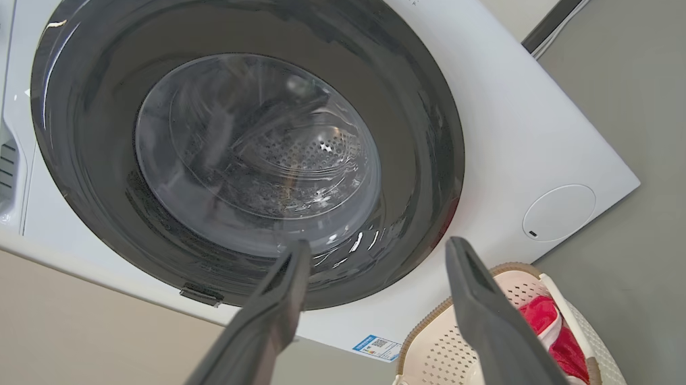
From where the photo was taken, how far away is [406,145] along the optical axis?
382 mm

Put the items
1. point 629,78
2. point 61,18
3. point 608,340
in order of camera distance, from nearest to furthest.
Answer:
point 61,18
point 608,340
point 629,78

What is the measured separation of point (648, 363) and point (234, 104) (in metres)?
0.62

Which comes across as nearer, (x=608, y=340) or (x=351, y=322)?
(x=608, y=340)

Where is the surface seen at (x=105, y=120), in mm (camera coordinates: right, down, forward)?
(-261, -80, 384)

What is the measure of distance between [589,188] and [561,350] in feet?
0.74

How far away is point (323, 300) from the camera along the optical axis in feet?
1.88

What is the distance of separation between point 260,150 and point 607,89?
66.7 centimetres

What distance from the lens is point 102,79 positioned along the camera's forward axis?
35.1 cm

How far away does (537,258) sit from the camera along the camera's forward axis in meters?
0.53

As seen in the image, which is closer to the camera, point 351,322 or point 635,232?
point 635,232

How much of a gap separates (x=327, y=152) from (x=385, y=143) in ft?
0.39

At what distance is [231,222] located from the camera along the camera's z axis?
55.0cm

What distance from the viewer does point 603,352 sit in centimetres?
34.2

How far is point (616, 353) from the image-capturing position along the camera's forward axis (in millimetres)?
406

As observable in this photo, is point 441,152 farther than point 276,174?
No

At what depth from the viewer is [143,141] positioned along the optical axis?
0.43m

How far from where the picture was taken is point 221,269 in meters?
0.55

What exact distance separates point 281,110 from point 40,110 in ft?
0.83

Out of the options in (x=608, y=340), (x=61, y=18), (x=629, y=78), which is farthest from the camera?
(x=629, y=78)

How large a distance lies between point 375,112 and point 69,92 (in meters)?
0.32

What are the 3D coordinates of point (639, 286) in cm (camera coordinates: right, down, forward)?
(41.3, 13.2, 41.7)

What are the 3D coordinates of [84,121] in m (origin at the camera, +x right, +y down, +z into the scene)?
(-0.280, -0.078, 0.376)
